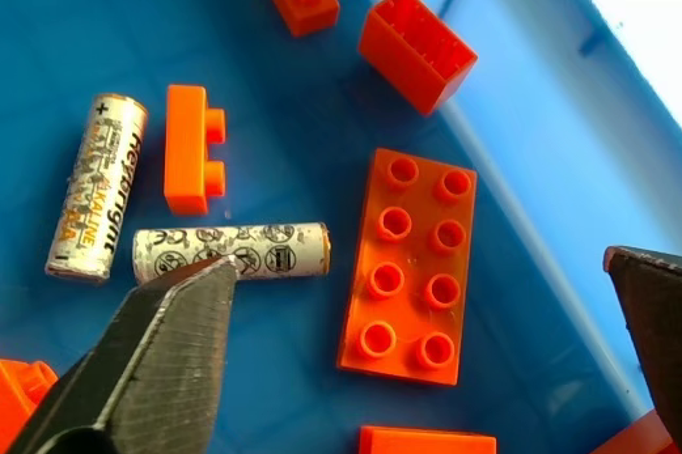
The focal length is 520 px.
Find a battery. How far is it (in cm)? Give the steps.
Position in the image: (84, 244)
Edges: (75, 278), (122, 95)
Apparent span = √((122 − 75)² + (278 − 95)²) = 189 px
True span ≈ 4.8 cm
Distance = focal length × true span / apparent span = 520 × 4.8 / 189 = 13.2 cm
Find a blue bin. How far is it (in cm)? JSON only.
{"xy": [76, 12], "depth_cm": 15.0}
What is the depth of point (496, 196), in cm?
15.4
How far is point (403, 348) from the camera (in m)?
0.128
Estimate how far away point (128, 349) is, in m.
0.064
